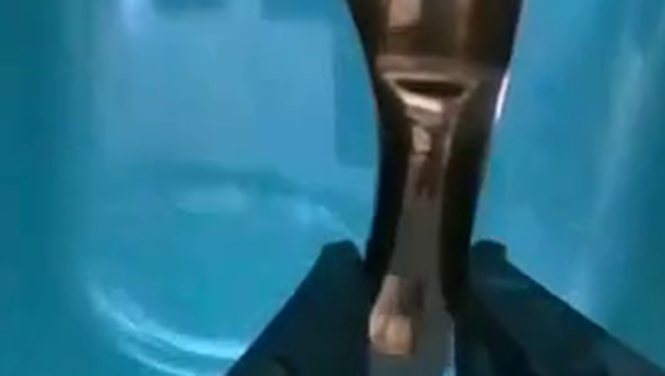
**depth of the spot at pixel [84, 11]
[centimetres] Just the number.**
19.3

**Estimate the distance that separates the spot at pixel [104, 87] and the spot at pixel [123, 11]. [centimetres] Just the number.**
2.1

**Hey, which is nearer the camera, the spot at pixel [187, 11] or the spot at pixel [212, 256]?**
spot at pixel [187, 11]

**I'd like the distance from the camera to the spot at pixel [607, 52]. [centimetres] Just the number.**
20.2

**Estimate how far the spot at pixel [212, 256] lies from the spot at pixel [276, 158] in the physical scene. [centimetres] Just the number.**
3.5

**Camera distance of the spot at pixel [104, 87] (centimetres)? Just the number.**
20.2

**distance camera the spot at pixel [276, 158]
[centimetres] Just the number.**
21.2

